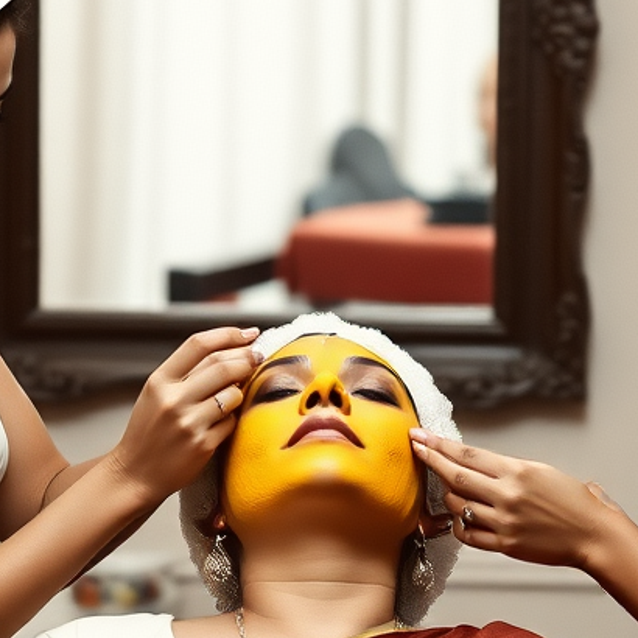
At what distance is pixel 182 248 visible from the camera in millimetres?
3421

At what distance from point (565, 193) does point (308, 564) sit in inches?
61.6

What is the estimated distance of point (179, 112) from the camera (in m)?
3.41

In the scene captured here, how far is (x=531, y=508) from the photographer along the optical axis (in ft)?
5.60

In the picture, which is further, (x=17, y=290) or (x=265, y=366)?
(x=17, y=290)

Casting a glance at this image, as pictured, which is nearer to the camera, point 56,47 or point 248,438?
point 248,438

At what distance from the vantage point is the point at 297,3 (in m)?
3.39

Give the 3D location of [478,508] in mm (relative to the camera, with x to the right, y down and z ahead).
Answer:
(157, 186, 1743)

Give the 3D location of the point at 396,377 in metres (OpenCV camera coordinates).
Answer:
(0.09, 0.07, 2.00)

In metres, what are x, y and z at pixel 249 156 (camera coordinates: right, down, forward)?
(-0.13, -0.31, 3.40)

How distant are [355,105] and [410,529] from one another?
5.09ft

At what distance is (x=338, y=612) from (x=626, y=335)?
1.59 metres

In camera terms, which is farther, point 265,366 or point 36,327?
point 36,327

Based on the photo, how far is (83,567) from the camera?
1.75m

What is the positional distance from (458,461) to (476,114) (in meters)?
1.64

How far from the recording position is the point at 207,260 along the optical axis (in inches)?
135

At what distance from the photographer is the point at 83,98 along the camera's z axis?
3.42m

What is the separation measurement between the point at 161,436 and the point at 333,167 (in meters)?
1.69

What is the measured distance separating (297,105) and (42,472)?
1.43 m

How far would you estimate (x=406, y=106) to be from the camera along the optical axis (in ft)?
11.1

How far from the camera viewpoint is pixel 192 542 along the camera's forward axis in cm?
205
